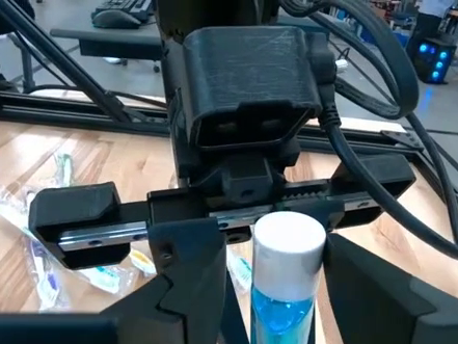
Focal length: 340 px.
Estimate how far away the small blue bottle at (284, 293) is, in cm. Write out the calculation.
Physical size ≈ 2.0 cm
Endpoints: (251, 292), (314, 294)
Apparent size = sqrt((314 - 251)^2 + (294 - 292)^2) = 63 px
Distance from the camera = focal length * physical size / apparent size = 340 * 2.0 / 63 = 10.8 cm
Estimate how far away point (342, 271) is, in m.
0.09
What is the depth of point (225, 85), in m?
0.12
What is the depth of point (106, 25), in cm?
89.4
